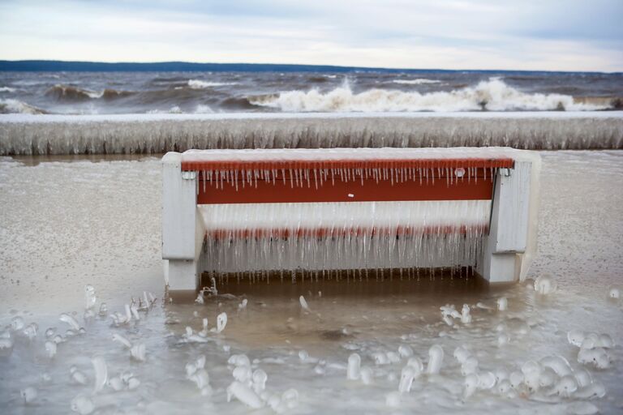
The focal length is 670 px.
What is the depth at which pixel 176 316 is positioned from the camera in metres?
3.77

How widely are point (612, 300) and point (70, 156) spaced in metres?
8.74

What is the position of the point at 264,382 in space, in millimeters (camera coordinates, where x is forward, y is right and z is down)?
(2836, -200, 736)

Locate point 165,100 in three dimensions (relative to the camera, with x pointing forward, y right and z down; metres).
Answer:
(26.42, -5.71, -4.19)

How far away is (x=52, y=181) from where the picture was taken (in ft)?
27.2

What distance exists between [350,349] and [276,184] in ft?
3.96

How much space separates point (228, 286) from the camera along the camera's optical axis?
14.2 feet

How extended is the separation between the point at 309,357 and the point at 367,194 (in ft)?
4.26

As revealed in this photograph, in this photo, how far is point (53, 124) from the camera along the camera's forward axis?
37.9ft

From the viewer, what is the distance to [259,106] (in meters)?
26.0

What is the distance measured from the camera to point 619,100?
93.2 ft

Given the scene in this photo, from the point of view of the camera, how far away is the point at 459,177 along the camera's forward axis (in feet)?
13.9

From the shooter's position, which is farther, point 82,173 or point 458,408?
point 82,173

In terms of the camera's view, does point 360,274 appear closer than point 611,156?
Yes

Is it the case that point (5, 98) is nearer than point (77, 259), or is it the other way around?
point (77, 259)

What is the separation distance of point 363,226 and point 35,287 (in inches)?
83.5

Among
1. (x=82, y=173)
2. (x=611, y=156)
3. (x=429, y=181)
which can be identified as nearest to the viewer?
(x=429, y=181)

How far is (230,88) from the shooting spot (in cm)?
3238

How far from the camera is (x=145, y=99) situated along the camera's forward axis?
26.9 metres

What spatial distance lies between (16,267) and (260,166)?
1.99m

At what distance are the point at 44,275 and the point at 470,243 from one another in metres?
2.88

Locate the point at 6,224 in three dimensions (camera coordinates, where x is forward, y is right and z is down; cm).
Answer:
(588, -266, 15)

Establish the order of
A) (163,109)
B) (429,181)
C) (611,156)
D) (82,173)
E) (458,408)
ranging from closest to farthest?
(458,408)
(429,181)
(82,173)
(611,156)
(163,109)
